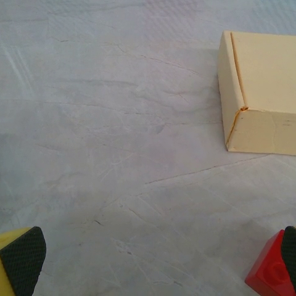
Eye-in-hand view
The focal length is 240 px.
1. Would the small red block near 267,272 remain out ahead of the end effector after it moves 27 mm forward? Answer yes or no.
no
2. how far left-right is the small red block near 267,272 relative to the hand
5.2 cm to the right.
